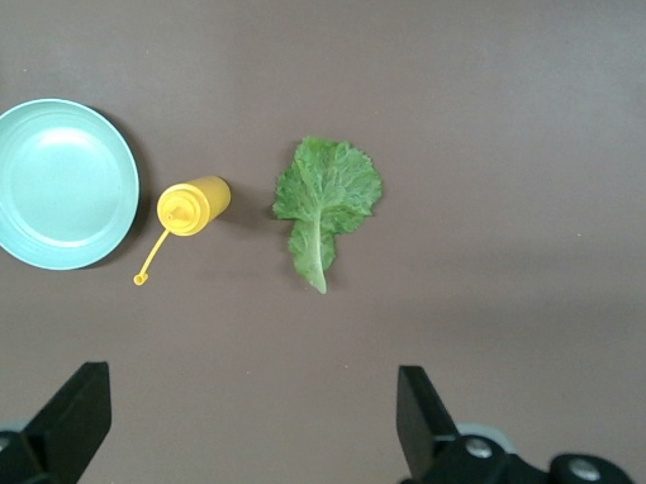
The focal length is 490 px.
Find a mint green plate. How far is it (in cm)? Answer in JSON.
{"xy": [55, 174], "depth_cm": 57.9}
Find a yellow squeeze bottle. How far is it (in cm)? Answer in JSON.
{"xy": [193, 203], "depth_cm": 43.2}
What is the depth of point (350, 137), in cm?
56.6
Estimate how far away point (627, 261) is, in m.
0.569
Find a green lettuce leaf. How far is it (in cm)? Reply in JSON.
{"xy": [328, 190], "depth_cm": 55.6}
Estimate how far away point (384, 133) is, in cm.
56.4
